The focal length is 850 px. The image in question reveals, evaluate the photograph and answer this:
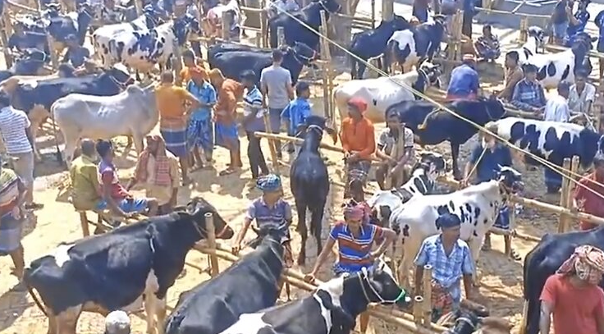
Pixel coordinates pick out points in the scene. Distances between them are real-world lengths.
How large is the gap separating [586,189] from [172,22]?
11597mm

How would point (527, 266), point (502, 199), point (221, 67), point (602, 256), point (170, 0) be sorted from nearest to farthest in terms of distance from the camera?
point (602, 256) → point (527, 266) → point (502, 199) → point (221, 67) → point (170, 0)

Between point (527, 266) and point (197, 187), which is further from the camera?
point (197, 187)

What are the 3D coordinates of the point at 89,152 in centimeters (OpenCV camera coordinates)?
(-232, -16, 951)

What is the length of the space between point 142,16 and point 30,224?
28.2ft

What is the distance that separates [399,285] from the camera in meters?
7.15

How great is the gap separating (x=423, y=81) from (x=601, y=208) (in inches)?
226

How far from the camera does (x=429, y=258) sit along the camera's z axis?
716 cm

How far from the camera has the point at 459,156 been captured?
44.0 feet

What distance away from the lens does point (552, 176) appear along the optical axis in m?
11.3

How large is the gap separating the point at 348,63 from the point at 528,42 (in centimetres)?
443

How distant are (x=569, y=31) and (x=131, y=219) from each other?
11606mm

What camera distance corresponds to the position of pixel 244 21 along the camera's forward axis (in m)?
21.5

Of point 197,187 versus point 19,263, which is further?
point 197,187

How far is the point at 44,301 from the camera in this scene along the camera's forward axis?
7.69 meters

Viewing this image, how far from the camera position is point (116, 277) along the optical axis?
26.0 ft

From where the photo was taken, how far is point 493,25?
78.7 feet

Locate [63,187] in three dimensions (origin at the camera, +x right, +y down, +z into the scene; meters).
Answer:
(-3.51, 0.31, 12.77)

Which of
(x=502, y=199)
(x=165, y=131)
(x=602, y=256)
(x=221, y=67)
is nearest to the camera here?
(x=602, y=256)

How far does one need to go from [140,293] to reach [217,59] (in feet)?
29.0

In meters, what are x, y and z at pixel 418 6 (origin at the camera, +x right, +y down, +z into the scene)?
(2.83, -3.87, 20.70)

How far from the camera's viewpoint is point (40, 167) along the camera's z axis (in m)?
13.7

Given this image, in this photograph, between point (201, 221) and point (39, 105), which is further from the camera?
point (39, 105)
